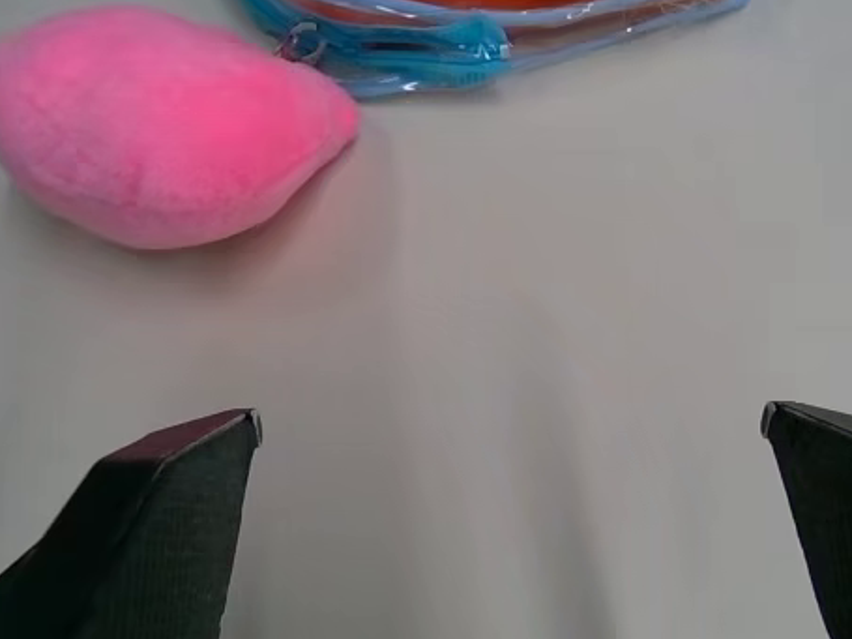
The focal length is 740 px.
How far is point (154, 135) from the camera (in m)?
0.168
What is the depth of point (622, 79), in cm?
26.1
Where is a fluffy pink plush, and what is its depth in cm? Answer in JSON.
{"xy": [156, 130], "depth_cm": 16.8}
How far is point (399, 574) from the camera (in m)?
0.177
